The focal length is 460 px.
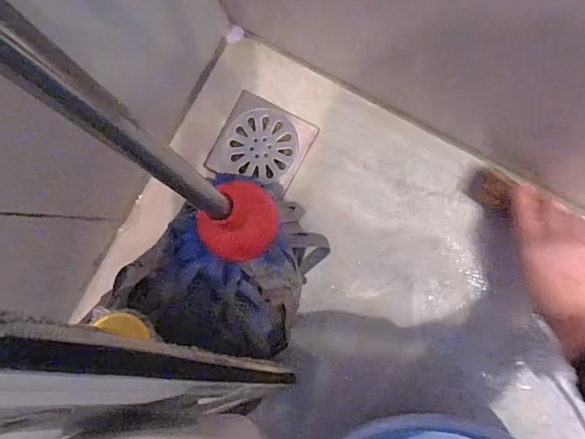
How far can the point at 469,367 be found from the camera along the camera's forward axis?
19.08 inches

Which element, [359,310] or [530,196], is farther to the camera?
[359,310]

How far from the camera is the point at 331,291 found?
500 millimetres

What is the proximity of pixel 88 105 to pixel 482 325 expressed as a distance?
1.423ft

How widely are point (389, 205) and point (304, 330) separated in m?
0.166

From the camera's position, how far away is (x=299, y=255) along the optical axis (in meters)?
0.489

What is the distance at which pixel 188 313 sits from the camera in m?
0.461

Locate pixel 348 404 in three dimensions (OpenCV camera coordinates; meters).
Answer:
(0.062, 0.203, 0.500)

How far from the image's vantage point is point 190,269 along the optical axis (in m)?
0.459

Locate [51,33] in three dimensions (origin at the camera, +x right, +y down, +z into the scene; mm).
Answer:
(-151, -116, 284)

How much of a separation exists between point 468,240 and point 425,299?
7.8 cm

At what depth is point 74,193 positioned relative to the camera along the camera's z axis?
0.458 meters

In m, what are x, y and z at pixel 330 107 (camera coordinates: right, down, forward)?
(0.042, -0.125, 0.506)

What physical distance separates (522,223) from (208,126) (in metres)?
0.344

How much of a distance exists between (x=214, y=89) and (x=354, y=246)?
0.240 metres

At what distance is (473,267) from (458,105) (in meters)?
0.173

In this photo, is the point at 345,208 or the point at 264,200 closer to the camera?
the point at 264,200

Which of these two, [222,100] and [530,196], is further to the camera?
[222,100]

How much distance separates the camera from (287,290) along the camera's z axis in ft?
1.530

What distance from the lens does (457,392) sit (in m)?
0.485

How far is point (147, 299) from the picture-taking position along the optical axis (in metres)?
0.487
